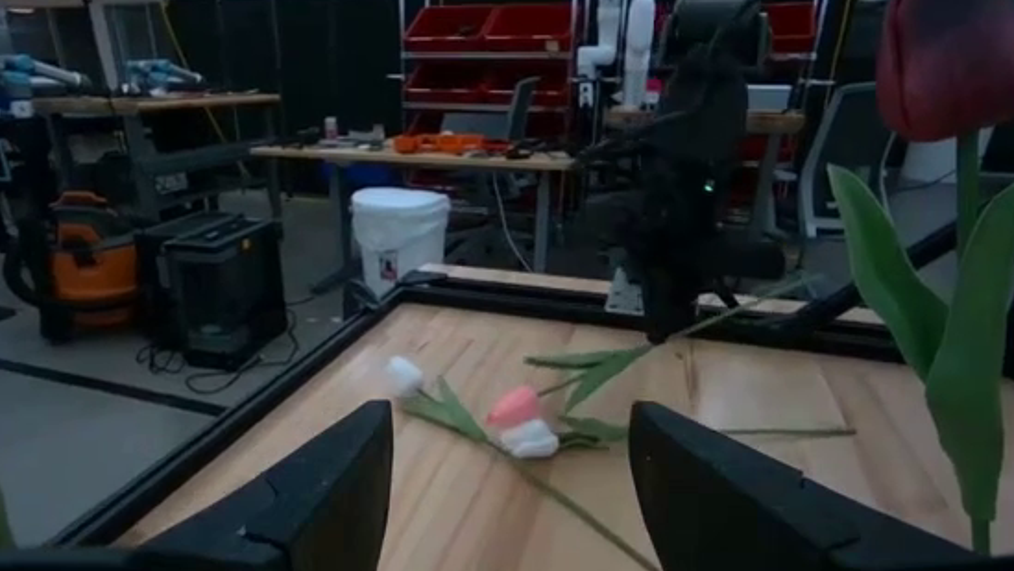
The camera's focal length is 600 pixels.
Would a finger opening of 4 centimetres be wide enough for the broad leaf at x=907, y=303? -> yes
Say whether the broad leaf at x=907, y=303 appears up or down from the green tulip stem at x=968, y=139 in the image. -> down
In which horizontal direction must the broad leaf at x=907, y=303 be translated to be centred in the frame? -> left
